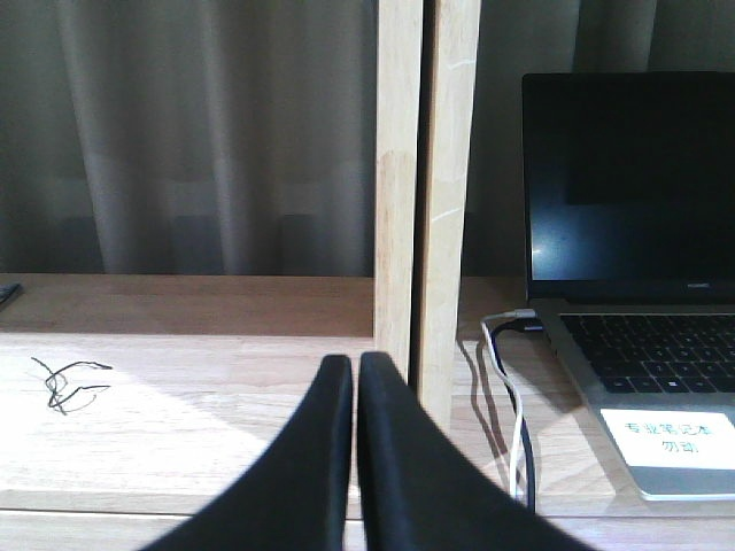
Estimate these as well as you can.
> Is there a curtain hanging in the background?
Yes, a grey curtain hangs behind the table.
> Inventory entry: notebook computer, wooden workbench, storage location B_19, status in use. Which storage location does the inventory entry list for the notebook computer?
The listed storage location is B_19.
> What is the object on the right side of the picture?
An open laptop
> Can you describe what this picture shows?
A dark gripper reaches over a light wooden surface with two upright wooden posts, a thin black tangled wire on the left, an open laptop with cables on the right, and a grey curtain behind.
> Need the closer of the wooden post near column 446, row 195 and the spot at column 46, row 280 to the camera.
That's the wooden post near column 446, row 195.
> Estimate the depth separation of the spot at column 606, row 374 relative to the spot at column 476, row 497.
About 343mm further away.
